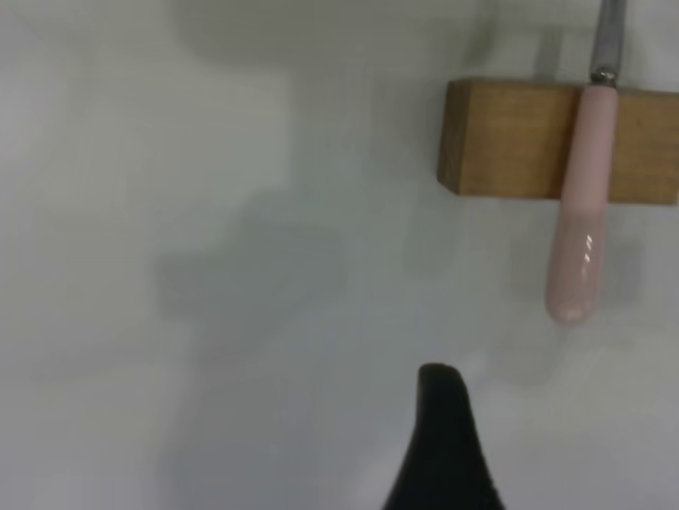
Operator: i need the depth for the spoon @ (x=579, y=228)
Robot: Looks like 0.160 meters.
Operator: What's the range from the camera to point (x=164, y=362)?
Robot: Maybe 0.218 meters.
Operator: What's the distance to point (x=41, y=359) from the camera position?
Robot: I'd say 0.216 meters.
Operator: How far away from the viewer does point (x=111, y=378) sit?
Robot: Around 0.219 meters.
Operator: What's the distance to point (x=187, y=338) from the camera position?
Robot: It's roughly 0.217 meters from the lens.
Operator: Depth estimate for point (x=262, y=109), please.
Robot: It's roughly 0.202 meters from the lens.
